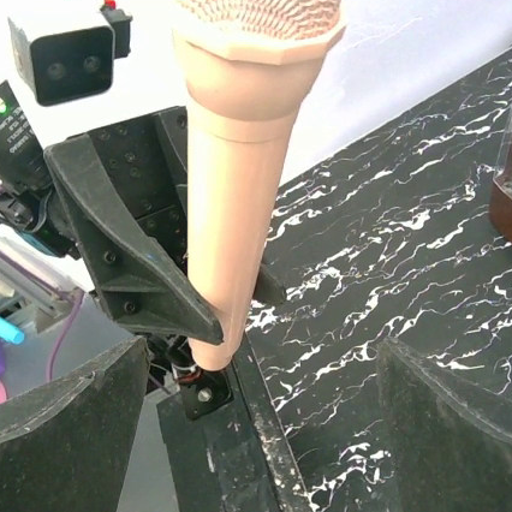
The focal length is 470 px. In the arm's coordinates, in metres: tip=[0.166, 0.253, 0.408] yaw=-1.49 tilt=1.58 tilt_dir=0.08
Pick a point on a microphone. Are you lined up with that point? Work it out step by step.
Microphone: at (252, 48)
Going straight down, the gripper lands: below the picture
Error right in the picture ≈ 0.031 m
Error up in the picture ≈ 0.032 m
Picture right, in the arm's axes = (cos(yaw), sin(yaw)) = (cos(-1.49), sin(-1.49)) = (0.081, -0.997)
Picture up, in the arm's axes = (-sin(yaw), cos(yaw)) = (0.997, 0.081)
Move = error right · picture right + error up · picture up = 0.031 · (0.081, -0.997) + 0.032 · (0.997, 0.081) = (0.034, -0.028) m
Goal = tip + move = (0.166, 0.253) + (0.034, -0.028) = (0.200, 0.225) m
Distance to move = √(0.034² + (-0.028)²) = 0.044 m
Lined up (within 0.02 m)? 0.044 ≥ 0.02, so no
